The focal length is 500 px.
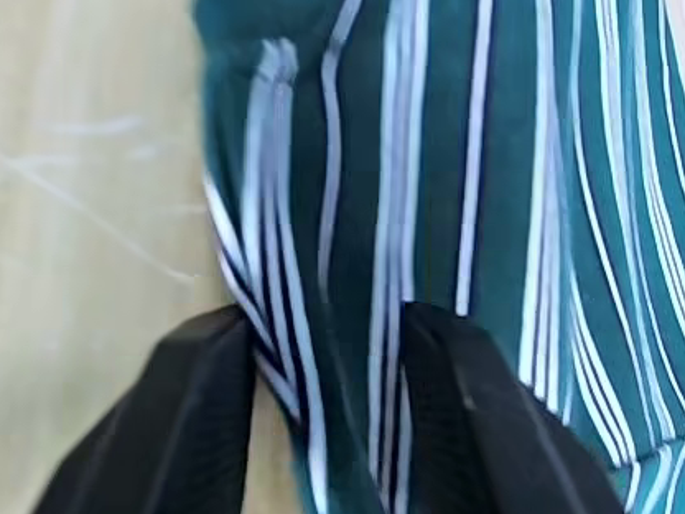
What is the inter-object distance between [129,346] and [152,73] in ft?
0.176

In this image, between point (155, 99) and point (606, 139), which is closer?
point (155, 99)

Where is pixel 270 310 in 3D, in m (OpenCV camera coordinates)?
(-0.013, 0.010, 0.091)

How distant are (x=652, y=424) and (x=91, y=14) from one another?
0.198 meters

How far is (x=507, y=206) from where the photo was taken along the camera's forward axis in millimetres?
139

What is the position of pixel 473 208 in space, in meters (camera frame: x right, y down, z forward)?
(0.032, -0.012, 0.129)

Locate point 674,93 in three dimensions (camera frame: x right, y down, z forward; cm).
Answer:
(14.8, -7.3, 24.8)

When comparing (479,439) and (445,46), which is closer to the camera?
(479,439)

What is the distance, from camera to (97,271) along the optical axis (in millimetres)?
86

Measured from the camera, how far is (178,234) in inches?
3.67

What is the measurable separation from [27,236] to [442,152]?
0.093 metres

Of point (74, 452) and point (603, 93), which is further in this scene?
point (603, 93)

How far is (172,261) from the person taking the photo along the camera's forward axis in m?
0.092

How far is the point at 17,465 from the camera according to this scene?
0.246ft

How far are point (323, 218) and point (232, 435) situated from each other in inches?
1.83

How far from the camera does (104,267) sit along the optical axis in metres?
0.087

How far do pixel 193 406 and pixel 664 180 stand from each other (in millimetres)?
217

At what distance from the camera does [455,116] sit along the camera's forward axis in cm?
13.1

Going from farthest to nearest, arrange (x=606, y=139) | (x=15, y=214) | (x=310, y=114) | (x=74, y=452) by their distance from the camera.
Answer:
1. (x=606, y=139)
2. (x=310, y=114)
3. (x=15, y=214)
4. (x=74, y=452)

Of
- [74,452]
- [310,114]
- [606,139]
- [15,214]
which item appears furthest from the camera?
[606,139]

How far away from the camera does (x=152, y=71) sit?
97 mm

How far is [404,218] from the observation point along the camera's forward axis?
115 mm

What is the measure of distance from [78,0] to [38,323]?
0.202 ft
